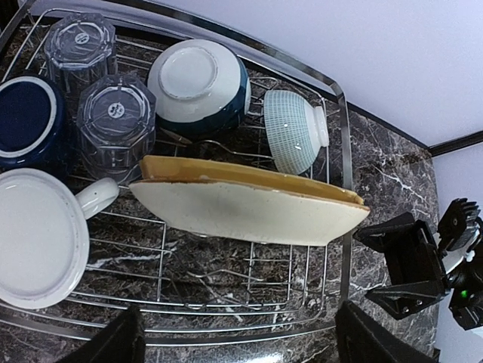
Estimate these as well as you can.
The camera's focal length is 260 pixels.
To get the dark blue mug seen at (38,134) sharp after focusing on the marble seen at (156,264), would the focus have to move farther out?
no
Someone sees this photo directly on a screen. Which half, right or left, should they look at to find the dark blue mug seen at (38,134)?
left
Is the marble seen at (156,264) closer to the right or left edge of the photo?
left
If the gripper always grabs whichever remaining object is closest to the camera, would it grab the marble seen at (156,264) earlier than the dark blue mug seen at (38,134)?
no
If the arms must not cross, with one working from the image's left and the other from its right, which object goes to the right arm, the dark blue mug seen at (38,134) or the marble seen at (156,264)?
the marble
